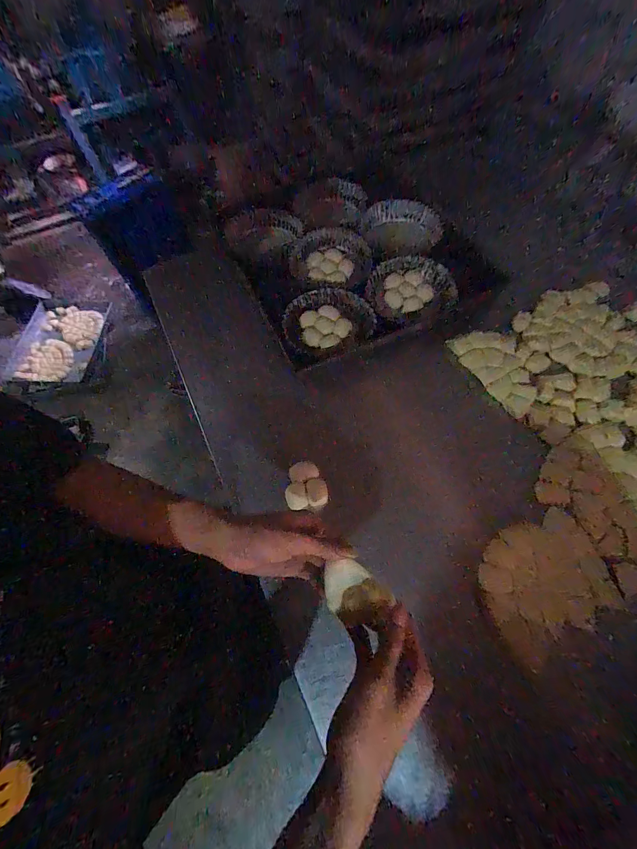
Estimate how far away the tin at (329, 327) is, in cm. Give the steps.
Edge pixels: (281, 322), (376, 322)
Real size: about 18.0 cm
Apparent size = 376 - 281 = 95 px
Focal length: about 330 px
Distance = focal length * real size / apparent size = 330 * 18.0 / 95 = 62.5 cm
